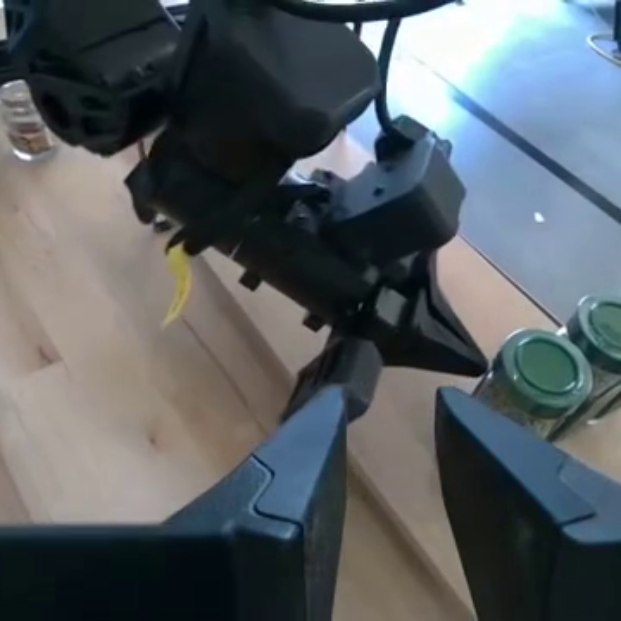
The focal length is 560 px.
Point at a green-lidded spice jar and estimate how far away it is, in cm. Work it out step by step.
Position in the image: (535, 385)
Endpoints: (497, 354), (579, 405)
Size in pixels = sqrt((579 - 497)^2 + (405 - 354)^2) = 97 px
Physical size: about 4.3 cm
Depth = focal length * physical size / size in pixels = 560 * 4.3 / 97 = 24.8 cm
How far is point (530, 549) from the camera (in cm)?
6.5
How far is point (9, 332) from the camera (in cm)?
40.6
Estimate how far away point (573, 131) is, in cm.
226.4
